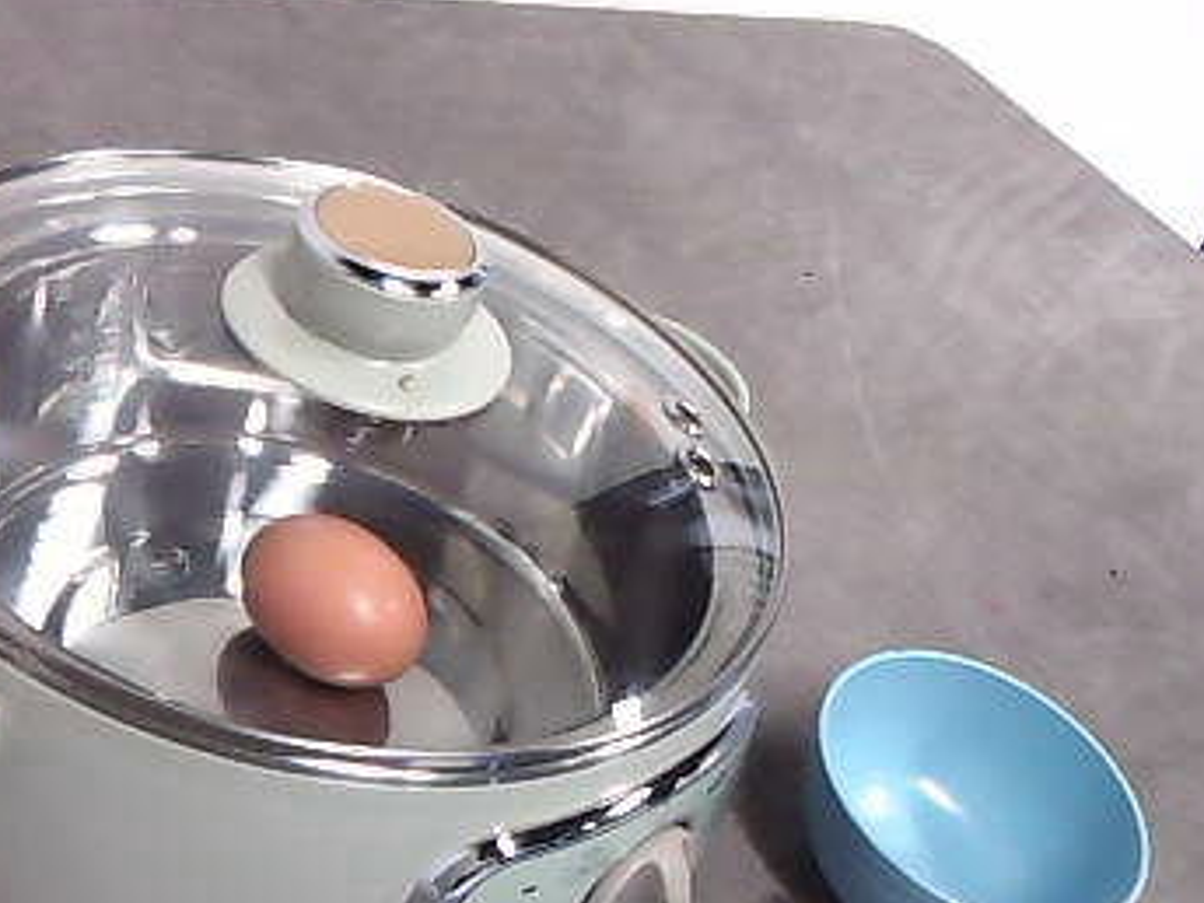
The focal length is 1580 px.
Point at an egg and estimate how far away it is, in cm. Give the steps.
Position in the image: (327, 593)
Edge pixels: (243, 600), (425, 600)
Apparent size = 425 - 243 = 182 px
True size ~ 5.0 cm
Depth = focal length * true size / apparent size = 1580 * 5.0 / 182 = 43.4 cm
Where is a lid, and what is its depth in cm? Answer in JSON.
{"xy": [103, 362], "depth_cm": 44.8}
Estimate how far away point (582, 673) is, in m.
0.501
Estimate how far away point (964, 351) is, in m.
0.864
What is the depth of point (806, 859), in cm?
54.5
